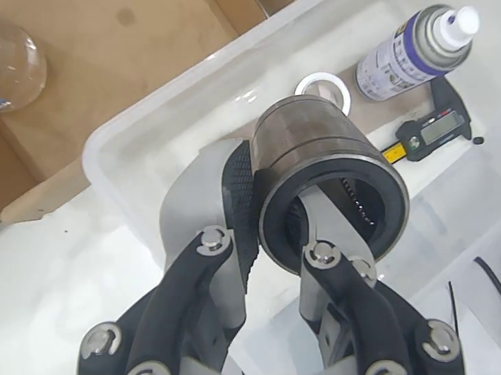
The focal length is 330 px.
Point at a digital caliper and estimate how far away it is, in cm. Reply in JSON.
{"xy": [432, 129], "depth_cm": 28.9}
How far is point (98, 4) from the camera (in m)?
0.262
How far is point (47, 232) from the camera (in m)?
0.257
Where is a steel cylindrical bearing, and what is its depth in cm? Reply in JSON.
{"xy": [316, 140], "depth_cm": 11.7}
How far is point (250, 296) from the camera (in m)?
0.282
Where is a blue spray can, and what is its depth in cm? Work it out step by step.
Pixel: (417, 57)
Edge pixels: (405, 23), (431, 80)
Span in pixels = sqrt((431 - 405)^2 + (80 - 23)^2) = 63 px
Real span ≈ 4.1 cm
Distance = focal length * real span / span in pixels = 330 * 4.1 / 63 = 21.5 cm
